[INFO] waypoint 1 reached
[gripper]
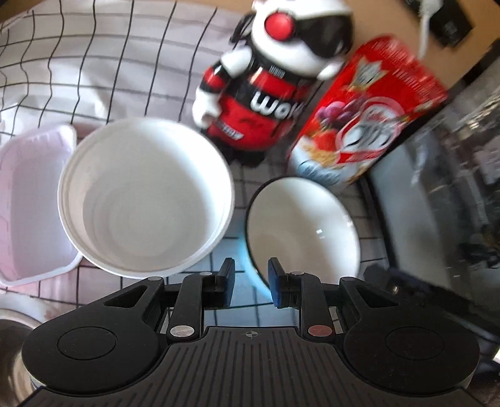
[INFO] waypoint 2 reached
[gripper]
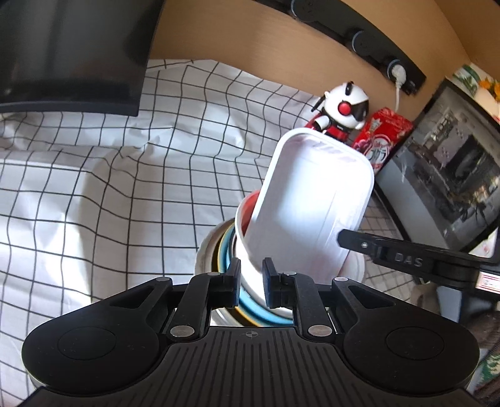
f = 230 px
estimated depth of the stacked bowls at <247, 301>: 20 cm.
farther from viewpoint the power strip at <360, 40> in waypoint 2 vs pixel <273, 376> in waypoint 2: The power strip at <360, 40> in waypoint 2.
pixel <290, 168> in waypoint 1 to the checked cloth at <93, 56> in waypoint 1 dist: 30 cm.
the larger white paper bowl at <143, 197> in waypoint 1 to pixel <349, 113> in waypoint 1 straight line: 24 cm.
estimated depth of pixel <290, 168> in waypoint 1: 31 cm.
